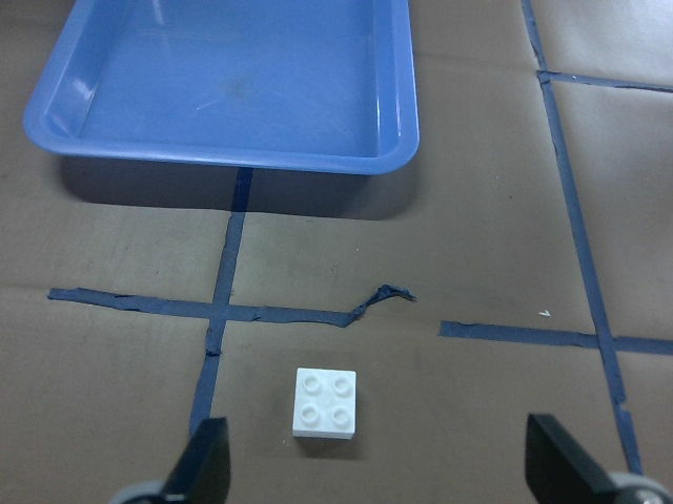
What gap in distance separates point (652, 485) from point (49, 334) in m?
0.344

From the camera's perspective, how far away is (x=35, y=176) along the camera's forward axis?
0.331 meters

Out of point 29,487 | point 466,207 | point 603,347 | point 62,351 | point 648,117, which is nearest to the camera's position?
point 29,487

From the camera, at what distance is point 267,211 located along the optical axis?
33.1 centimetres

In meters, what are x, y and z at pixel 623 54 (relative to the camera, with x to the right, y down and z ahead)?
(0.258, -0.179, 0.445)

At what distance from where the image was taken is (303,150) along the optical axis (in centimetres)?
35.8

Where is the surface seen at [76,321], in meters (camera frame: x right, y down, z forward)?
(-0.156, 0.043, 0.283)

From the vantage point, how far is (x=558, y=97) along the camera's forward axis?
1.343ft

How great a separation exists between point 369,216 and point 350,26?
0.204 meters

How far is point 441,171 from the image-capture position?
360mm

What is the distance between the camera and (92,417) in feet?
0.845

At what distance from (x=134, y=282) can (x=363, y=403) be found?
0.156 m

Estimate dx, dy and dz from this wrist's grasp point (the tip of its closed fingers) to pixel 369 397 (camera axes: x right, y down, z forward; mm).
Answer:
(4, 24, 113)

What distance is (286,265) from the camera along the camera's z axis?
0.311m

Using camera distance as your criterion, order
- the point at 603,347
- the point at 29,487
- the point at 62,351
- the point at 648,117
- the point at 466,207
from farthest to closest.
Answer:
the point at 648,117
the point at 466,207
the point at 603,347
the point at 62,351
the point at 29,487

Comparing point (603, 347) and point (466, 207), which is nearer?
point (603, 347)

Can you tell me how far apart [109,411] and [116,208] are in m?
0.133

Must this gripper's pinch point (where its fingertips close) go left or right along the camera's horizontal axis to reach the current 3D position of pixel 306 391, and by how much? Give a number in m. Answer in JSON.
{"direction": "left", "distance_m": 0.030}

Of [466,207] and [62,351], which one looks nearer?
[62,351]

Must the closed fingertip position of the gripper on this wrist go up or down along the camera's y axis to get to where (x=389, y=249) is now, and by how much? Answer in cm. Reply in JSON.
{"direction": "up", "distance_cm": 6.0}

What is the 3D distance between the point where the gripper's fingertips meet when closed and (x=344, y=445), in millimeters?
110

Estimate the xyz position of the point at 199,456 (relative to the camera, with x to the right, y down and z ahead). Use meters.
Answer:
(-0.036, 0.052, 0.122)

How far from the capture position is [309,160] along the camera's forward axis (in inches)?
12.40

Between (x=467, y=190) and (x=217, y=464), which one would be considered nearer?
(x=217, y=464)

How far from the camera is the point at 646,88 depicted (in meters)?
0.425

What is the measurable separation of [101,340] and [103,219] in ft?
0.276

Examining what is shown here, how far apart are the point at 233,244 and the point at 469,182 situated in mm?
175
